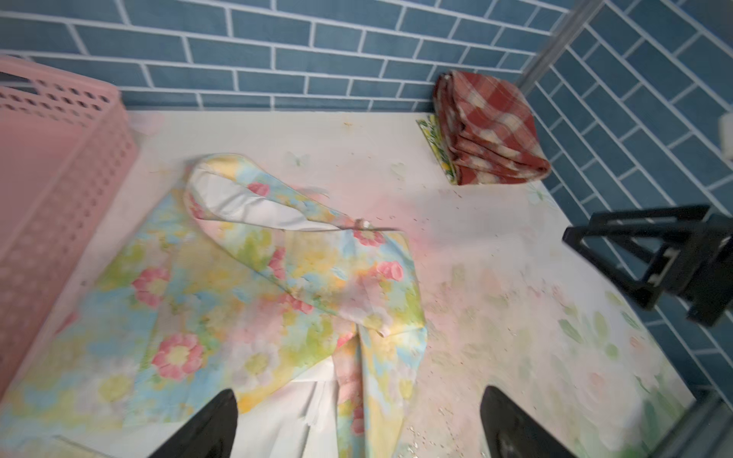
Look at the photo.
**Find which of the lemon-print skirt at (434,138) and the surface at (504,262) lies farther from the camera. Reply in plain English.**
the lemon-print skirt at (434,138)

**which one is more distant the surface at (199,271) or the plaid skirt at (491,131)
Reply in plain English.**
Looks like the plaid skirt at (491,131).

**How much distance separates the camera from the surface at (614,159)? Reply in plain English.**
I'd estimate 55.4 cm.

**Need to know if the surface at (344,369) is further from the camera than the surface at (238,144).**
No.

